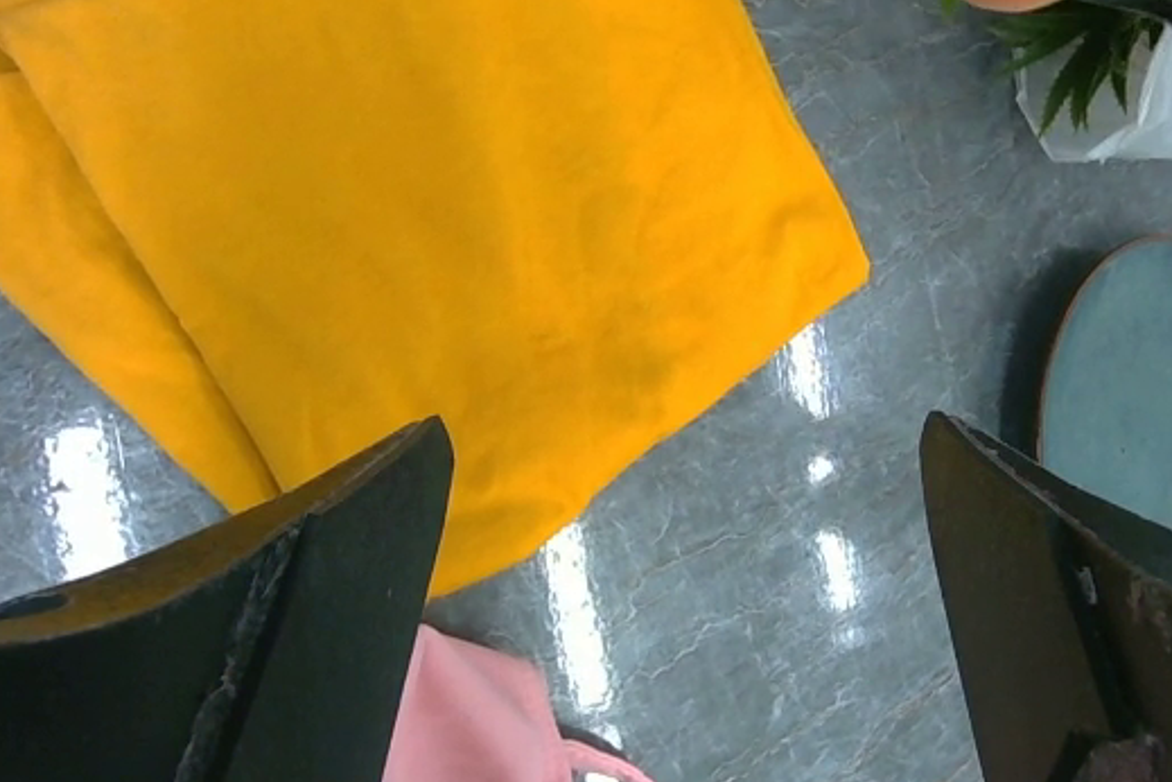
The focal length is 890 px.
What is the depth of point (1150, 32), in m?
0.376
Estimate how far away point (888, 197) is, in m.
0.406
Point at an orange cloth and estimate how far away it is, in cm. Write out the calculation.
Position in the image: (412, 168)
Edges: (65, 352), (742, 6)
Apparent span = √((742 - 65)² + (352 - 6)²) = 760 px
Physical span ≈ 26.0 cm
Depth = focal length × physical span / apparent span = 890 × 26.0 / 760 = 30.4 cm
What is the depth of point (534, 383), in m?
0.307
